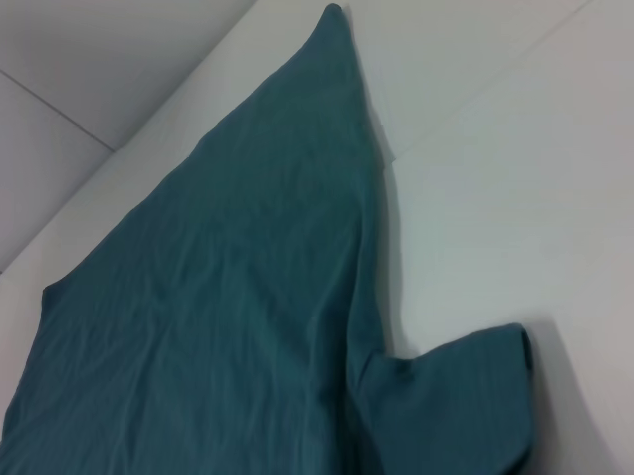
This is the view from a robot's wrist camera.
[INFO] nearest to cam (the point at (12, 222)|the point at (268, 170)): the point at (268, 170)
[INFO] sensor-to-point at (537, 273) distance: 26 centimetres
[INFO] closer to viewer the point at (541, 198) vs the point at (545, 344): the point at (545, 344)
